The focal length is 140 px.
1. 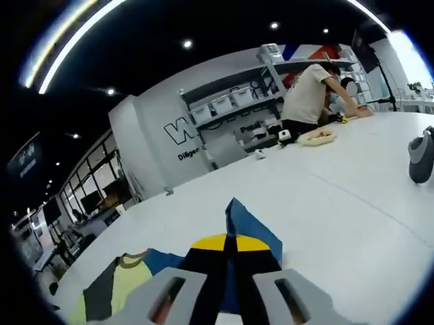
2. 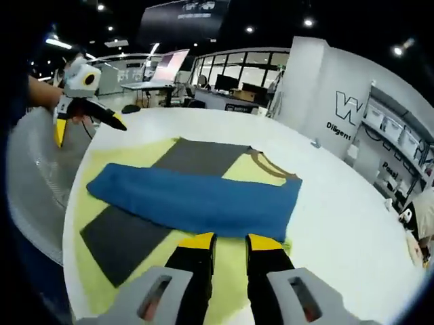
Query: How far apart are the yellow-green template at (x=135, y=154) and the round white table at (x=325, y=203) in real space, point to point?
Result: 44.9 centimetres
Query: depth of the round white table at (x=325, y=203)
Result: 27.9 centimetres
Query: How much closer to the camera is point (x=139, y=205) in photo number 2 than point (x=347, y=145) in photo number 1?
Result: 25.5 centimetres
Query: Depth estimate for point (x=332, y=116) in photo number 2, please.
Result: 188.7 centimetres
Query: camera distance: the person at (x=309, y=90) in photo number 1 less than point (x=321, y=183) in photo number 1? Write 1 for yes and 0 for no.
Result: 0
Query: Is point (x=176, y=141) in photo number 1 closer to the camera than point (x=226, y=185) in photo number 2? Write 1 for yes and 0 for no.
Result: 0
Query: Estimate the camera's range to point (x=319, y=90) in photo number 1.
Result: 84.6 centimetres
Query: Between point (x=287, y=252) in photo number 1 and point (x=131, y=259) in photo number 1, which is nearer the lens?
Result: point (x=287, y=252) in photo number 1
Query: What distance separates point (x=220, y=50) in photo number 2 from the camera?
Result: 407.5 centimetres
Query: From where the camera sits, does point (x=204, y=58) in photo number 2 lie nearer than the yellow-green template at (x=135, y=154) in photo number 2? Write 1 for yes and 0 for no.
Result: 0
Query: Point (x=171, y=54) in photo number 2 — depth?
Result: 67.2 centimetres
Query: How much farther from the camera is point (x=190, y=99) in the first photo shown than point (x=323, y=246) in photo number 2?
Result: 204.7 centimetres
